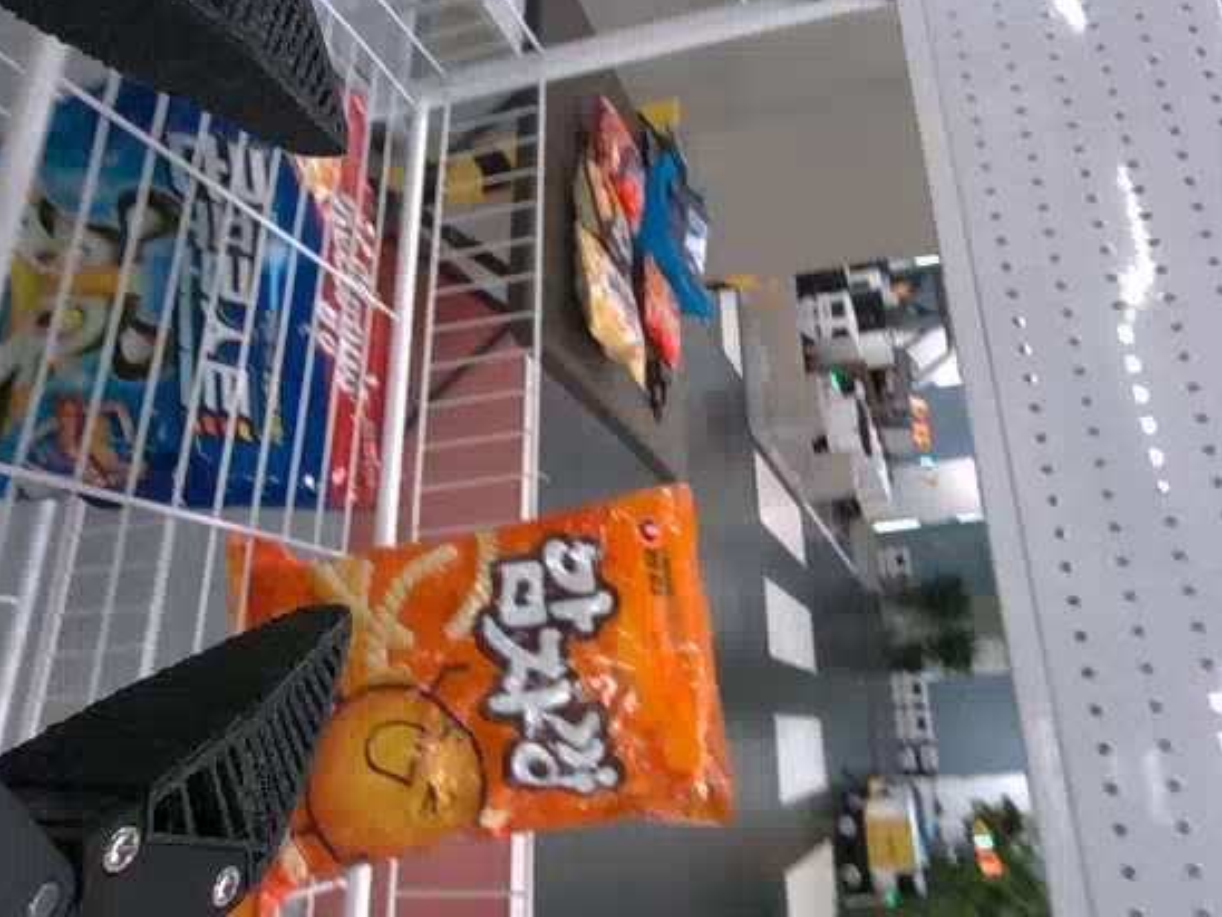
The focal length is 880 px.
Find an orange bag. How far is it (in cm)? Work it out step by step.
Location: (534, 688)
Opposite edges: (458, 539), (494, 834)
Size in pixels = sqrt((494 - 458)^2 + (834 - 539)^2) = 297 px
Physical size: about 13.4 cm
Depth = focal length * physical size / size in pixels = 880 * 13.4 / 297 = 39.7 cm
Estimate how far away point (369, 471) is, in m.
0.539
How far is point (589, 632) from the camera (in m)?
0.420
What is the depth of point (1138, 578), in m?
0.404
